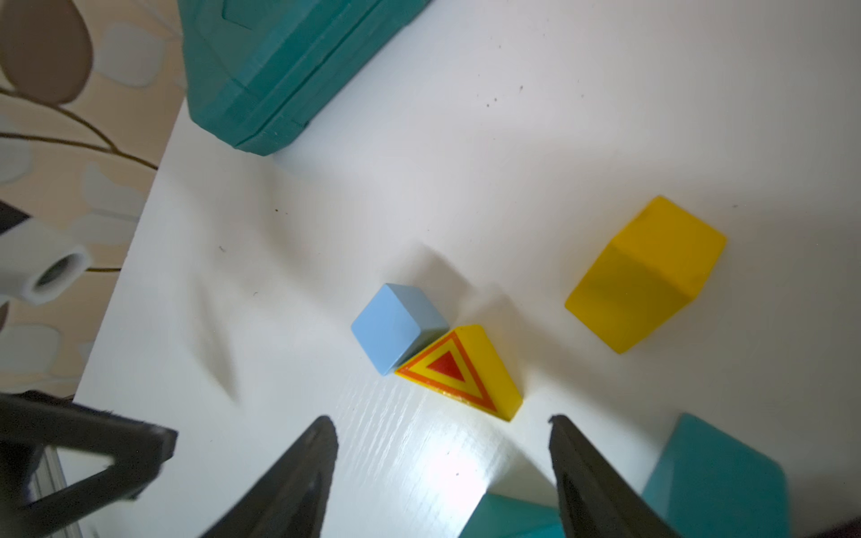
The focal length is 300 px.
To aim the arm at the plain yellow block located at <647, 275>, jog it 6.9cm to the right and 4.0cm up.
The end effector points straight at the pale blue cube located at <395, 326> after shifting 2.0cm to the left and 0.3cm up.
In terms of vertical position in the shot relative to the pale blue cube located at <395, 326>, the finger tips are further down.
